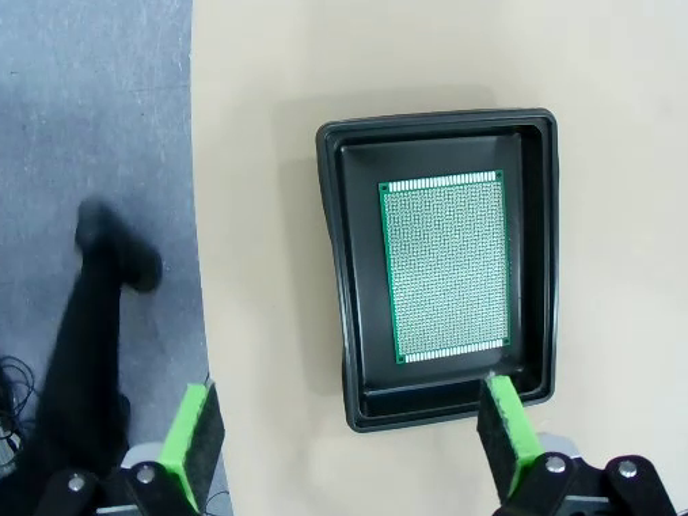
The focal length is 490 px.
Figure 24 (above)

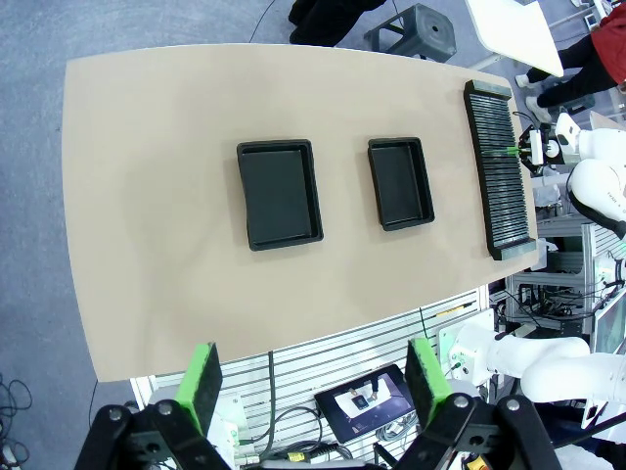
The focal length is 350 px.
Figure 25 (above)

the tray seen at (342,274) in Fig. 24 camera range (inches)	10.7
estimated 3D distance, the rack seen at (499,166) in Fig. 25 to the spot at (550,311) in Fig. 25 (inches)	68.8
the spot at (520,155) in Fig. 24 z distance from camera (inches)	11.4
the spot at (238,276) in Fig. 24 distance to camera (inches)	11.8
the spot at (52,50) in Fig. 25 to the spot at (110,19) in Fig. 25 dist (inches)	12.2
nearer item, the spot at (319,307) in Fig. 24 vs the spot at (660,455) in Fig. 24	spot at (319,307) in Fig. 24
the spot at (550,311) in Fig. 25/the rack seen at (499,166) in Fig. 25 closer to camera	rack seen at (499,166) in Fig. 25
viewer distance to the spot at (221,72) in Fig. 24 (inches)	10.7
